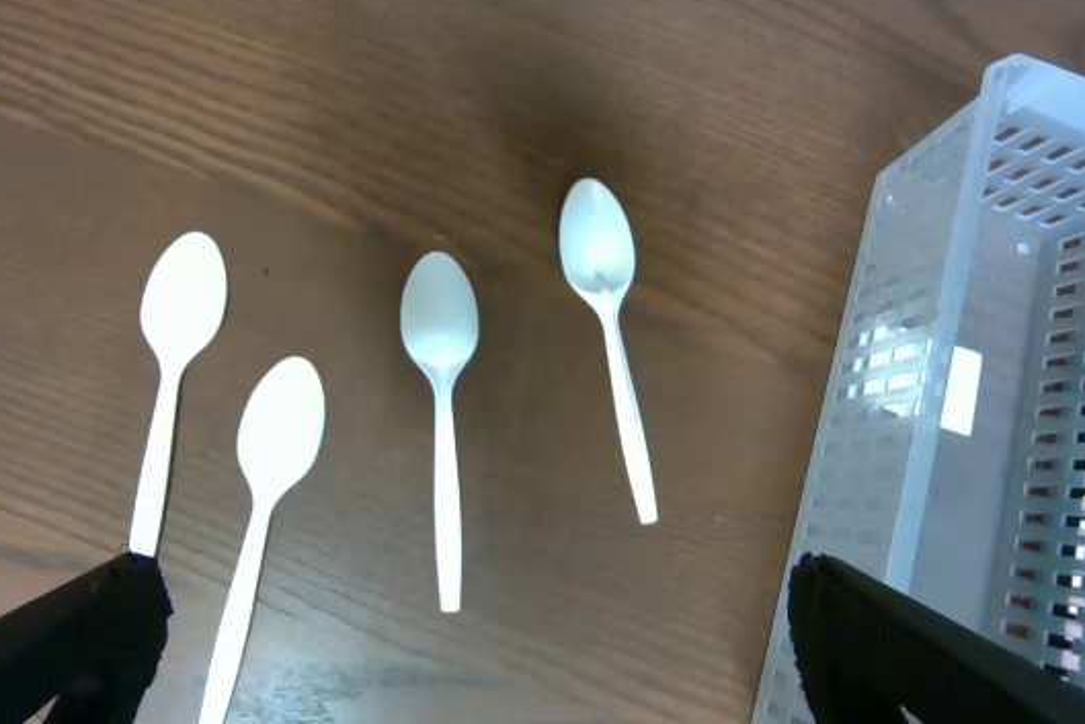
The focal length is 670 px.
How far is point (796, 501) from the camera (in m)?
0.328
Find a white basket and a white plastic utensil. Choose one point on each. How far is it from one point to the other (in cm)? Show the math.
White basket: pixel (965, 487), depth ≈ 33.4 cm
White plastic utensil: pixel (595, 224), depth ≈ 32.9 cm
Offset across the image ≈ 23.0 cm
Depth offset = 33.4 - 32.9 = 0.5 cm
Distance = √(offset across the image² + depth offset²) = √(23.0² + 0.5²) = 23.0 cm
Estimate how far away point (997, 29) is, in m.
0.388
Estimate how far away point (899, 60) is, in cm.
37.8
